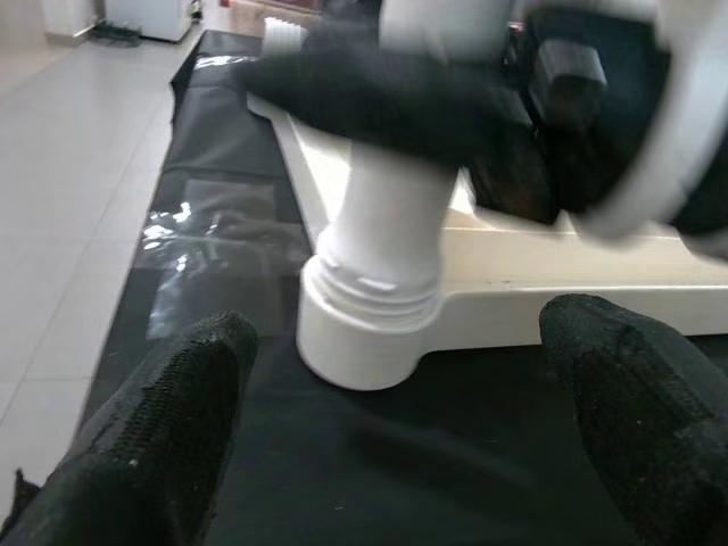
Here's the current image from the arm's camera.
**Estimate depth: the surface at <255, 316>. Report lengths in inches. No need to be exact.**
It's roughly 8 in from the lens.

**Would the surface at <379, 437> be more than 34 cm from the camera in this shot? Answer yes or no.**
No

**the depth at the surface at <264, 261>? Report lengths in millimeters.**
Around 238 mm.

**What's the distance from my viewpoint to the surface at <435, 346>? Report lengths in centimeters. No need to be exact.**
It's 20 cm away.

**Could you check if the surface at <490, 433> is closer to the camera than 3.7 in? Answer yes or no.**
No

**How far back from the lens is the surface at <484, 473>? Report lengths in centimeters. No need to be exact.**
Its depth is about 16 cm.

